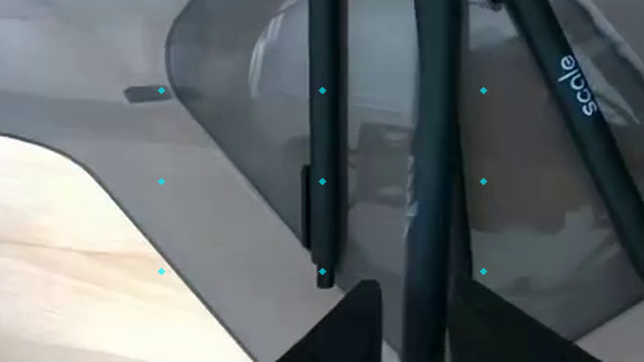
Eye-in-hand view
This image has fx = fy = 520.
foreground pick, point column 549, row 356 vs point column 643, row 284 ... point column 549, row 356
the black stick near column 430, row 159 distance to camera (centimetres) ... 15.3
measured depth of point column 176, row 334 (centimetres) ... 21.7
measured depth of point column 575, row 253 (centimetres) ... 16.1
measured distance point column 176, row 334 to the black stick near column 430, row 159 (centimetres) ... 13.4
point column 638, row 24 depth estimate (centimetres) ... 14.5
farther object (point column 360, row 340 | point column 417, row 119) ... point column 417, row 119
